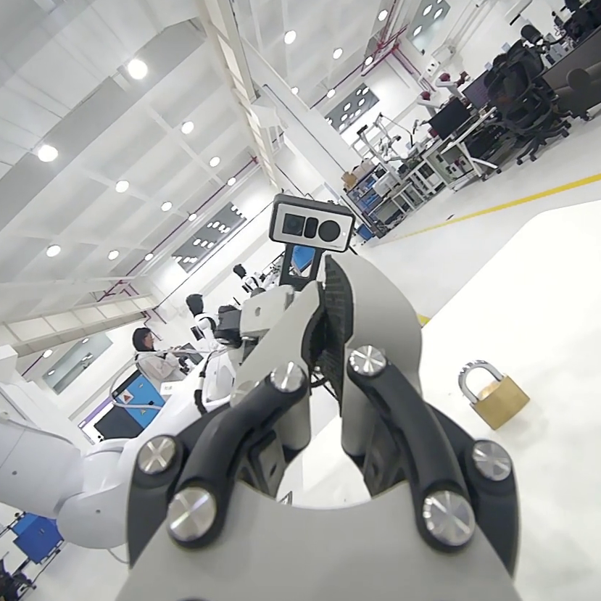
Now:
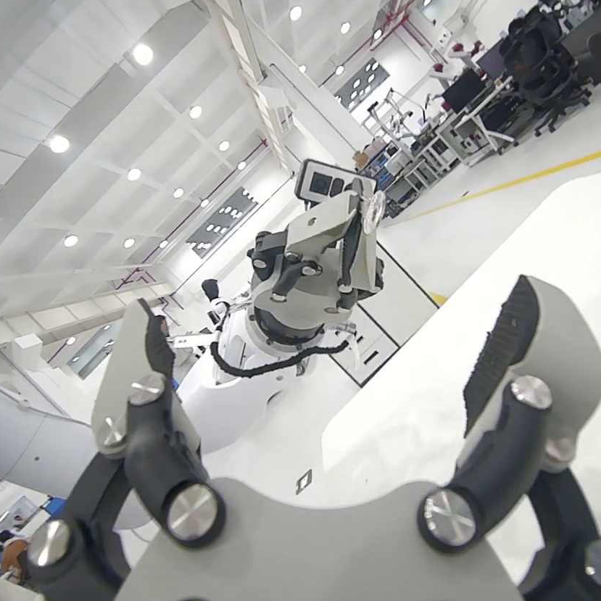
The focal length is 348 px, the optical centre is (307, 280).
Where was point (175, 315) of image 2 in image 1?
[156, 330]
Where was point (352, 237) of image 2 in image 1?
moved
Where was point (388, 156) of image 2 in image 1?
[376, 177]
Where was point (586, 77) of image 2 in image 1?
[565, 110]
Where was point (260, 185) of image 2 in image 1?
[249, 202]
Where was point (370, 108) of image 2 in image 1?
[360, 131]
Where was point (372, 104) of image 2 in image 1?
[361, 127]
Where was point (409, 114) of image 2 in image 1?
[397, 138]
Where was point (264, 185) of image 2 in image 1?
[253, 202]
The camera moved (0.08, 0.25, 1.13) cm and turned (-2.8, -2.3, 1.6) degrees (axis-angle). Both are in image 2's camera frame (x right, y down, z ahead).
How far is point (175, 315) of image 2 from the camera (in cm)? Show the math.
Same point in image 1: (156, 330)
Lens distortion: small
Corrected for the turn = (156, 330) rotated by (2.8, 2.3, -1.6) degrees = (174, 316)
Parallax in x = 174 - 175 = -1 px, too small to triangulate
Depth by eye ~ 731.4 cm
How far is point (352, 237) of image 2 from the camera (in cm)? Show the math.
Same point in image 1: it moved, so can't triangulate
Depth by eye ~ 24.1 cm
